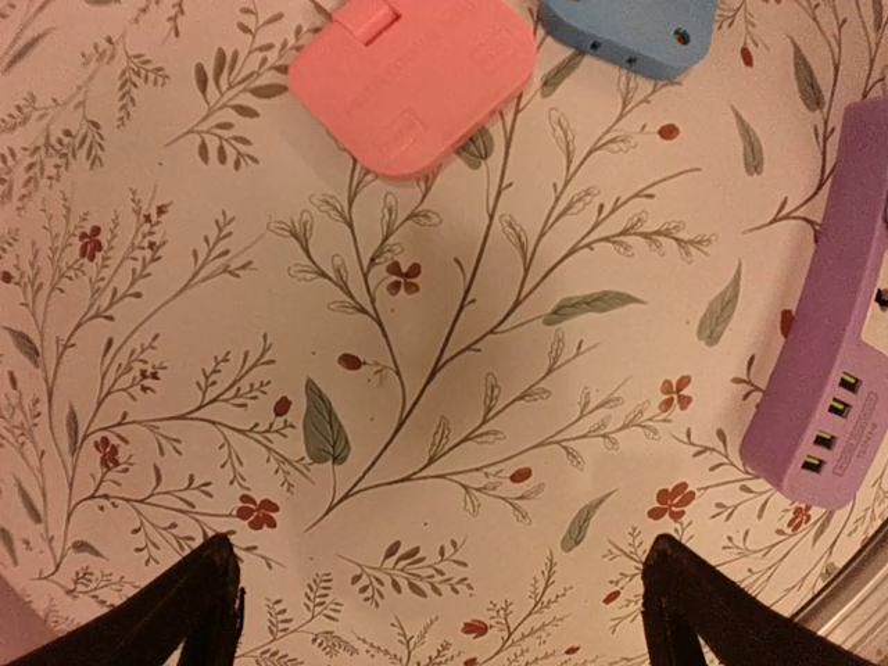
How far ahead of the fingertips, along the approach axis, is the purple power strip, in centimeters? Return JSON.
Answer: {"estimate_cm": 3.6}
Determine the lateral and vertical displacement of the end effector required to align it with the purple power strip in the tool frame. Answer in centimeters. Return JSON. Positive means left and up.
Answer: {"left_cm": -12.9, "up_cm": 0.4}
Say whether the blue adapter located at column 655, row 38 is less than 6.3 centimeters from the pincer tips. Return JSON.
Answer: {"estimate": false}
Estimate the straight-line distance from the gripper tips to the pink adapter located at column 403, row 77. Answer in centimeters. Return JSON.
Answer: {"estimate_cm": 12.7}
